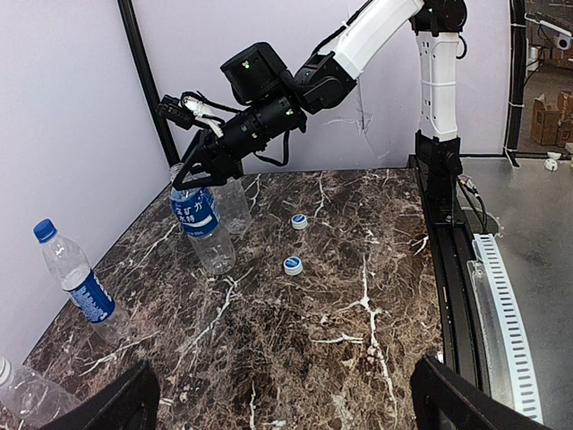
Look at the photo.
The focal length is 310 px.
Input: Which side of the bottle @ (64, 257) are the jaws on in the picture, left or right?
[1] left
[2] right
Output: 2
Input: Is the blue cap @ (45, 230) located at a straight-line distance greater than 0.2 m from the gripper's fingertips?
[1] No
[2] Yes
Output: 2
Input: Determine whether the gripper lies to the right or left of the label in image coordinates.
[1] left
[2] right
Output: 2
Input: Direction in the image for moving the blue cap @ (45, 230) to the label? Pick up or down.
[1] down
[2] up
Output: 1
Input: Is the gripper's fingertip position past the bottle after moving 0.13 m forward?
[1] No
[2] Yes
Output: 1
